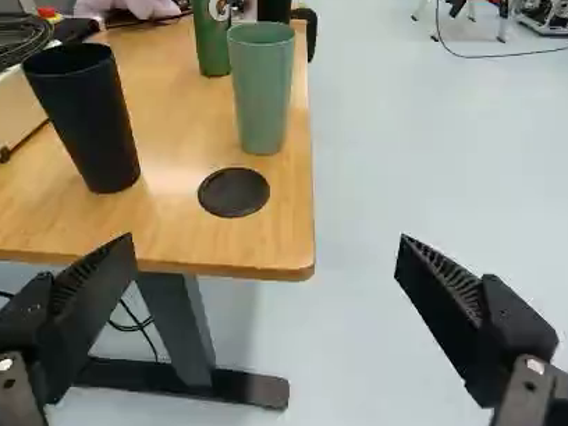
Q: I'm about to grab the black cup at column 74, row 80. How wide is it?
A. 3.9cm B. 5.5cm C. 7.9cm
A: C
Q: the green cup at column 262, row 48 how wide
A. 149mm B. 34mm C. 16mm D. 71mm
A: D
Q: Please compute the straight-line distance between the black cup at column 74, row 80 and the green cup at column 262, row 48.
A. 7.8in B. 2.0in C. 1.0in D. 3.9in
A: A
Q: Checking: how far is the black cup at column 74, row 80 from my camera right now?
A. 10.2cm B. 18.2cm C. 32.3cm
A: C
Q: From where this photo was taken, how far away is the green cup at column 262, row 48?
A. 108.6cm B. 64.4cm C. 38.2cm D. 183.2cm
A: C
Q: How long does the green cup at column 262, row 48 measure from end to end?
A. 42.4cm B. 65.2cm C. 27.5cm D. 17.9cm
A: D
